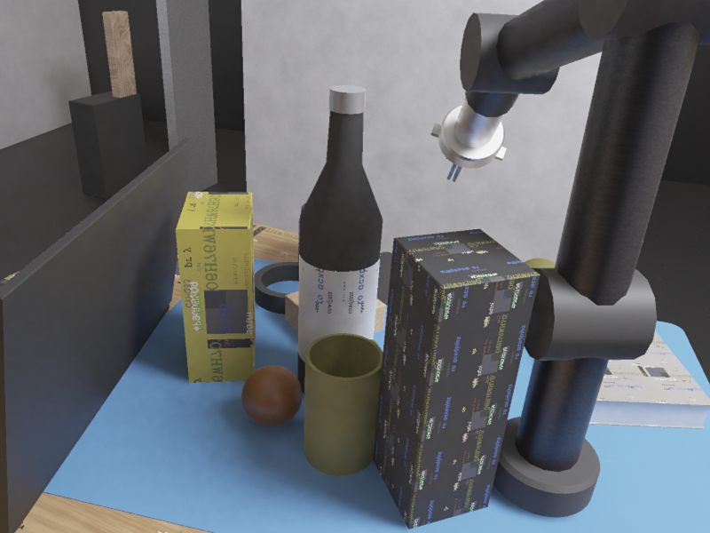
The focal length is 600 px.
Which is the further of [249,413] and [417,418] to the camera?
[249,413]

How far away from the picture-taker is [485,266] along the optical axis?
0.402m

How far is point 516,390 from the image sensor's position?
638 millimetres

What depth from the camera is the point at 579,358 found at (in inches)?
17.32

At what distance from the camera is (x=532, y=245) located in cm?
111.0

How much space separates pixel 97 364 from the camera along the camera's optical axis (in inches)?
21.09

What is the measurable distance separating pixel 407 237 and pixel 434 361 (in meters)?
0.093

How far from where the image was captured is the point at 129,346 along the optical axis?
0.617 m

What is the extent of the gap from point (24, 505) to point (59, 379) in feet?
0.323

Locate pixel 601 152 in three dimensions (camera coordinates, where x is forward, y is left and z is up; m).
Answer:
(0.383, -0.157, 0.073)

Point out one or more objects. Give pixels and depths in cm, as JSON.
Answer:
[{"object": "box", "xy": [217, 285], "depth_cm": 57.0}, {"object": "bottle", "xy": [339, 234], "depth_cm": 51.6}, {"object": "mug", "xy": [341, 402], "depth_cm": 48.2}]

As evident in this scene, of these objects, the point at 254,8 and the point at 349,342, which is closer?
the point at 349,342

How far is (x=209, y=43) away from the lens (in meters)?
2.670

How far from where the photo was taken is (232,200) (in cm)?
60.4

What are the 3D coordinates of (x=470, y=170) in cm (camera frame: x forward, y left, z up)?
(109.8, -21.1, 17.6)

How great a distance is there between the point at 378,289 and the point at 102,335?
0.370 meters

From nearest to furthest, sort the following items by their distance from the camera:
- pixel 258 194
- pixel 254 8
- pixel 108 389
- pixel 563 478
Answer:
pixel 563 478 → pixel 108 389 → pixel 254 8 → pixel 258 194

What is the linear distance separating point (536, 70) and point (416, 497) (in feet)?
1.168
